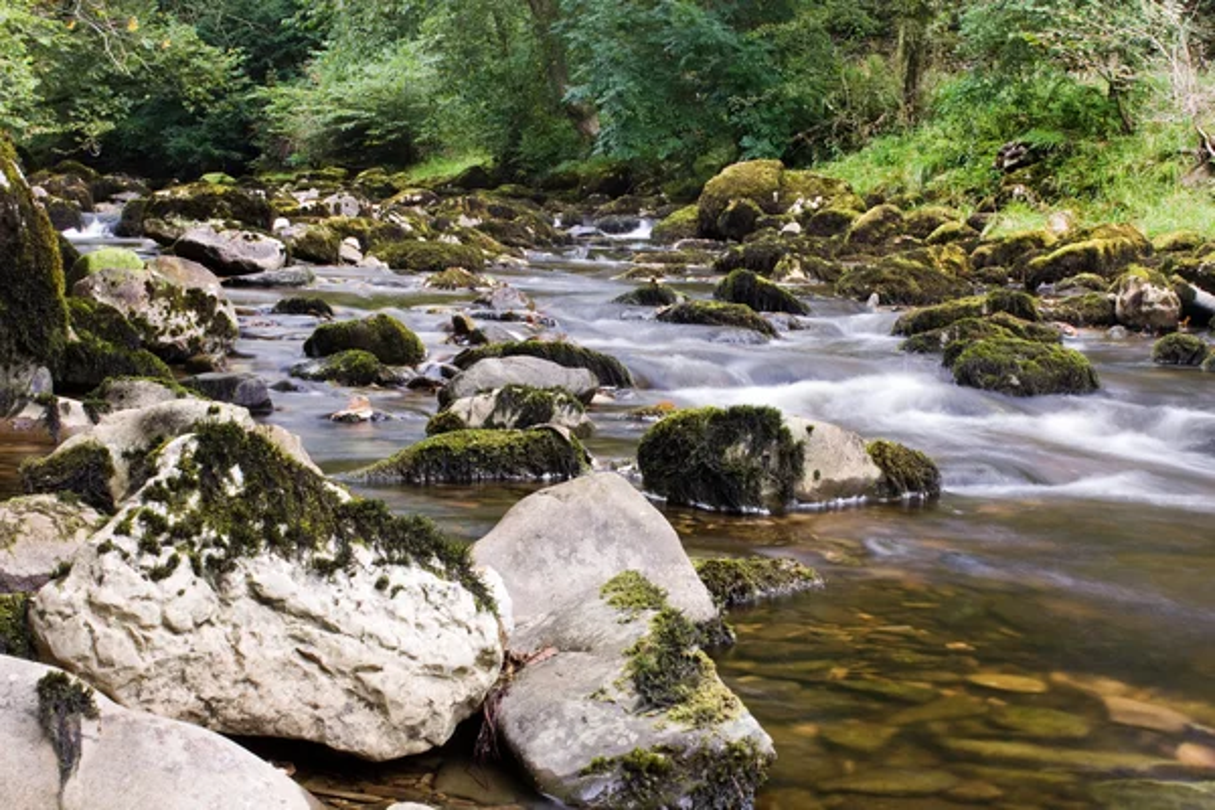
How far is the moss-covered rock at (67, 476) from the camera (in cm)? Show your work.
Edges: (20, 471), (113, 495)
Actual size ≈ 36.6 cm
Size in the image = √((113 − 20)² + (495 − 471)²) = 96 px
Focal length ≈ 1230 px
Depth = focal length × actual size ÷ size in the image = 1230 × 36.6 ÷ 96 = 468.9 cm
